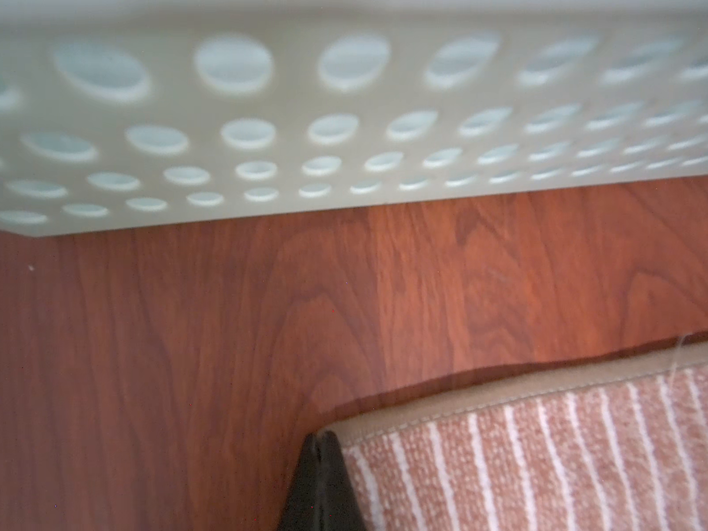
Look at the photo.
Operator: Camera-to-basket wall at (318, 137) range?
Robot: About 0.066 meters.
Operator: How do the dishcloth at (548, 459) and point (607, 65) compare, which is closer to the camera?
Robot: Point (607, 65).
Operator: Please report the distance between the lens and point (386, 178).
Robot: About 0.093 meters.
Operator: Report the depth value at point (245, 495).
Robot: About 0.090 meters.
Operator: how far away is the dishcloth at (548, 459) from point (379, 505)
Robot: About 0.059 meters.
